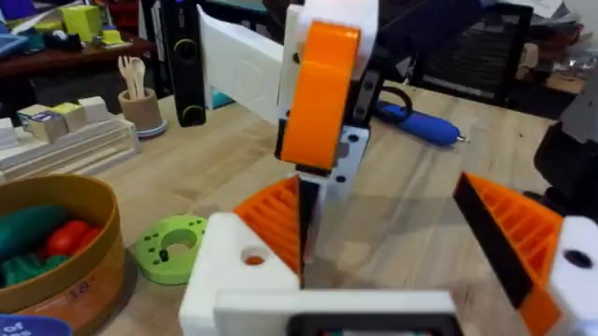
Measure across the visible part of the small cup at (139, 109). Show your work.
Real size ≈ 5.4 cm
Opposite edges: (124, 114), (157, 105)
Size in pixels = √((157 − 124)² + (114 − 105)²) = 34 px
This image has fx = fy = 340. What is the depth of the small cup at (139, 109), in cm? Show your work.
Distance = focal length × real size ÷ size in pixels = 340 × 5.4 ÷ 34 = 54.0 cm
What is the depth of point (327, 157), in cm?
13.5
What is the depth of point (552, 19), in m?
1.60
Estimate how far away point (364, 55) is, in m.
0.14
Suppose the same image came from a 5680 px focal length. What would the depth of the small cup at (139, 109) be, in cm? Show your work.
Distance = focal length × real size ÷ size in pixels = 5680 × 5.4 ÷ 34 = 902.1 cm
